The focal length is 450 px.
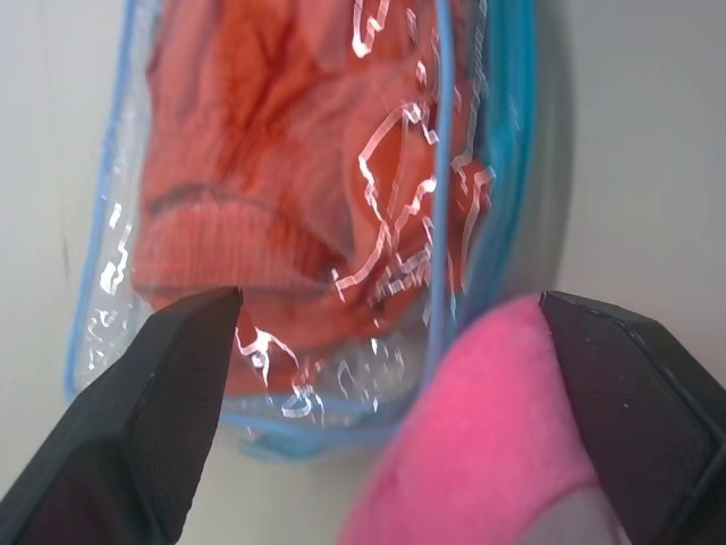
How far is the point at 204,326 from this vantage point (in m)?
0.078

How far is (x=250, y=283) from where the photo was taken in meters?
0.132

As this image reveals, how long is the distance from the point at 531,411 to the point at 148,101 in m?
0.187

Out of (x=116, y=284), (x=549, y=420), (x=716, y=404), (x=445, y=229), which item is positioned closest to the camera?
(x=716, y=404)

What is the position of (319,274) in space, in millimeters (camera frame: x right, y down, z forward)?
(-12, 0, 128)

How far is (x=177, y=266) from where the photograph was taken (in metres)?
0.138

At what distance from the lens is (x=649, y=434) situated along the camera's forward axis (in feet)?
0.217

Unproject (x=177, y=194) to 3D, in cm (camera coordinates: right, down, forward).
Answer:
(-6.1, -2.6, 14.6)

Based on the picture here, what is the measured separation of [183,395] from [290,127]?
9.4 cm

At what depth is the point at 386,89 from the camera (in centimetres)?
12.7

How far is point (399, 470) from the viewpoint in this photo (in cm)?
9.2

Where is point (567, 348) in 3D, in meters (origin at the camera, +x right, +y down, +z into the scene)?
(0.040, 0.014, 0.087)

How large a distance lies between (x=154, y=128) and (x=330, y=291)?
0.288 feet

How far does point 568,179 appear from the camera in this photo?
14.2 cm

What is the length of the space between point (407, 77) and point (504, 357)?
8.1cm

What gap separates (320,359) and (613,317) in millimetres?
82

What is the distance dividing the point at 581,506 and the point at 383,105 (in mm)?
106

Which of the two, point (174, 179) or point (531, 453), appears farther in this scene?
point (174, 179)

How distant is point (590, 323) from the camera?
3.18 inches

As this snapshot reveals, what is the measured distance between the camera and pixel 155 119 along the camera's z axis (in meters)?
0.153

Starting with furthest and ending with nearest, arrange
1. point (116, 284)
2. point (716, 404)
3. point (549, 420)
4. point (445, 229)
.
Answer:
point (116, 284)
point (445, 229)
point (549, 420)
point (716, 404)

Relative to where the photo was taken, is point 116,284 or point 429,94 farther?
point 116,284

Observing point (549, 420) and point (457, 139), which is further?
point (457, 139)
